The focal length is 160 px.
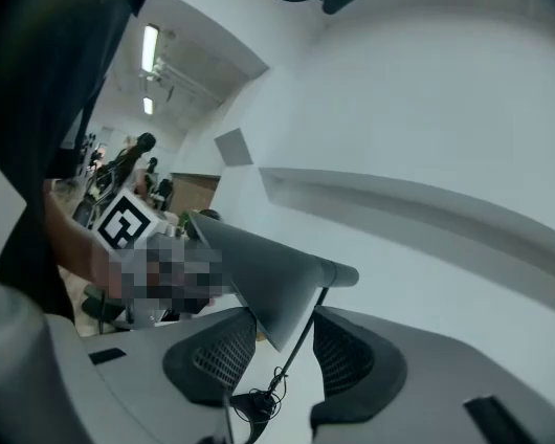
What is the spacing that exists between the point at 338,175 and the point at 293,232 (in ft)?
1.166

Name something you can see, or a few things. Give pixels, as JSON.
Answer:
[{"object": "loose cable", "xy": [285, 384]}, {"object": "dark stem", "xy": [294, 356]}]

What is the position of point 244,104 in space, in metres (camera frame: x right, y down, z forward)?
(-0.201, -0.690, 0.810)

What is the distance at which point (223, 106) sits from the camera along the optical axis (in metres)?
2.228

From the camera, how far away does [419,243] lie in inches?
15.88

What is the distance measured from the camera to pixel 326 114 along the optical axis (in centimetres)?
60.7

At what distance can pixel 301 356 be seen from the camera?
1.679 feet

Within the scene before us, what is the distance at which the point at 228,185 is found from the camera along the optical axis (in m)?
0.967

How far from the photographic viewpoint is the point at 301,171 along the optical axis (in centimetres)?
65.3

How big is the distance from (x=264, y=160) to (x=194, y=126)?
4577 mm

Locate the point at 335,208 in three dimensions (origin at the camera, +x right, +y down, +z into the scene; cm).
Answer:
(25.0, -5.8, 65.3)

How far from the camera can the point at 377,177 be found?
0.416 metres

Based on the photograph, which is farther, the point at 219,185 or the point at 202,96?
the point at 202,96

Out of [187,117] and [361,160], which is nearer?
[361,160]

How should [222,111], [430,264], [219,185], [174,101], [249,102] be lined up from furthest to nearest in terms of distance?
[174,101], [222,111], [219,185], [249,102], [430,264]

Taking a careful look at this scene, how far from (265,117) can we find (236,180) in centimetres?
39.3

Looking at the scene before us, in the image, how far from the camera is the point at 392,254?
45.5 centimetres

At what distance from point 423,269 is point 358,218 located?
29.7 centimetres
